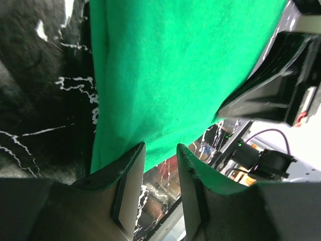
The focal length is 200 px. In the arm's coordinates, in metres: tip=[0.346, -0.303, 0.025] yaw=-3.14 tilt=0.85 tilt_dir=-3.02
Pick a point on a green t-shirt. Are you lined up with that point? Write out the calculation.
Green t-shirt: at (165, 66)
Spot straight below the gripper: (147, 139)
Error right in the image ≈ 0.019 m
Error up in the image ≈ 0.057 m
Image right, in the arm's axes = (cos(yaw), sin(yaw)) = (cos(-3.14), sin(-3.14)) = (-1.000, -0.002)
Image up, in the arm's axes = (-sin(yaw), cos(yaw)) = (0.002, -1.000)
Move = error right × image right + error up × image up = 0.019 × (-1.000, -0.002) + 0.057 × (0.002, -1.000) = (-0.019, -0.057) m
New position = tip + move = (0.346, -0.303) + (-0.019, -0.057) = (0.327, -0.360) m
Distance to move = √((-0.019)² + (-0.057)²) = 0.060 m
Lined up (within 0.02 m)? 0.060 ≥ 0.02, so no
